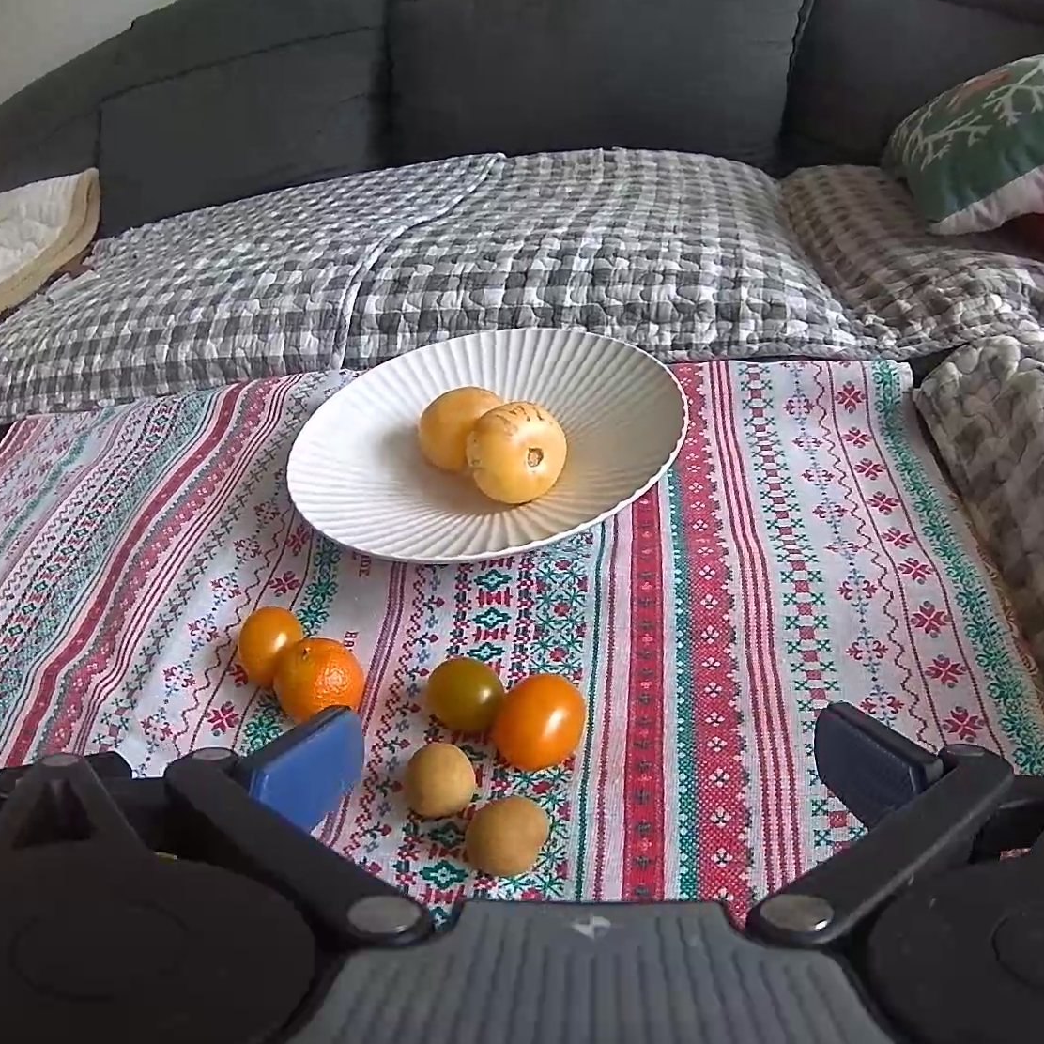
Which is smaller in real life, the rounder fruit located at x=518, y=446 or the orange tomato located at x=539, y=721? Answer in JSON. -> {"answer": "orange tomato"}
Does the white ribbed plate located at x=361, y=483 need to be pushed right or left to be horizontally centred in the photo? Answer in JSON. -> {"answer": "right"}
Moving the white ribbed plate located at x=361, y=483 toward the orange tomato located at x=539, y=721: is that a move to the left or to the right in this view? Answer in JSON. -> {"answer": "right"}
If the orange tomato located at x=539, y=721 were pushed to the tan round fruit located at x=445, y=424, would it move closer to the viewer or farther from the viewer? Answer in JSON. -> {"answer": "farther"}
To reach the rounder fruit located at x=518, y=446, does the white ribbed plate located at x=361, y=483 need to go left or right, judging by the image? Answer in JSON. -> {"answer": "right"}
